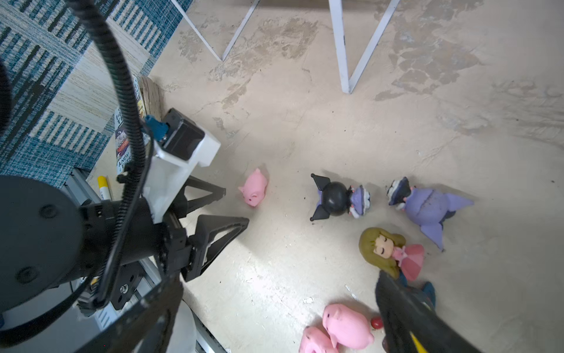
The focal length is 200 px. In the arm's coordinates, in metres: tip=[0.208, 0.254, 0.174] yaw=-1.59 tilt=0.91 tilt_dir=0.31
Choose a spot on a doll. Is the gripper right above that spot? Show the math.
Doll: pixel (384, 247)
Going straight down, the gripper lands at: (329, 269)
Gap right in the picture ≈ 0.060 m
Gap up in the picture ≈ 0.020 m
Picture right, in the arm's axes = (cos(yaw), sin(yaw)) = (cos(-1.59), sin(-1.59)) = (-0.019, -1.000)
Picture up, in the arm's axes = (-sin(yaw), cos(yaw)) = (1.000, -0.019)
Move = gap right * picture right + gap up * picture up = 0.060 * (-0.019, -1.000) + 0.020 * (1.000, -0.019) = (0.019, -0.060) m
Goal = tip + move = (0.208, 0.254) + (0.019, -0.060) = (0.227, 0.194) m
Distance to move = sqrt(0.019^2 + (-0.060)^2) = 0.063 m
Lined up (within 0.02 m)? 0.063 >= 0.02, so no
